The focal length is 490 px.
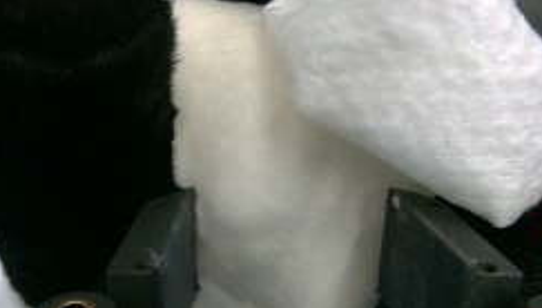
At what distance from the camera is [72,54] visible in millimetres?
80

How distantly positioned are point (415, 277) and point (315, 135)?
0.039 metres

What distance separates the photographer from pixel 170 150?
10.7 centimetres

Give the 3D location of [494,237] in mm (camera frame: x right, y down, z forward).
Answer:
(39, 15, 86)

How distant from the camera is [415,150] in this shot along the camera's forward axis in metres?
0.092

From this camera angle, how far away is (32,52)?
3.04 inches

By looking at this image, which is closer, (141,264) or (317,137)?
(141,264)

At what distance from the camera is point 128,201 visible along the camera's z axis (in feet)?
0.314

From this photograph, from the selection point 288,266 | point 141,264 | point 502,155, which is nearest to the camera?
point 141,264

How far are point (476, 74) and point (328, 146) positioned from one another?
0.034 m

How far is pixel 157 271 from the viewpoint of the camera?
0.224 feet

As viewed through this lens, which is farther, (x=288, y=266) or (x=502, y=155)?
(x=288, y=266)

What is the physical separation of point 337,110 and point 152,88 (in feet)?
0.119

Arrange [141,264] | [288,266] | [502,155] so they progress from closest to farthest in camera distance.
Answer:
1. [141,264]
2. [502,155]
3. [288,266]

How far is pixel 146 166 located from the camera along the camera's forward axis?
0.319 feet

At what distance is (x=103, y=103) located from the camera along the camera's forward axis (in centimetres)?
8.8

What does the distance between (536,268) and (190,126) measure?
0.073 metres

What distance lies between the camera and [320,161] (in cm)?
10.6

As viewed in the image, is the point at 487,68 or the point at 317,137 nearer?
the point at 487,68

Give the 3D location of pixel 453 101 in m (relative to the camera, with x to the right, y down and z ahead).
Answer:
(0.032, -0.009, 0.088)

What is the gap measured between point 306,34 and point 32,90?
0.165 ft

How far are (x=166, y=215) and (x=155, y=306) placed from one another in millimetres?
22

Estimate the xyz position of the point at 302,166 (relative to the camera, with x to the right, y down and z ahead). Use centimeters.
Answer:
(0.7, 0.3, 10.9)
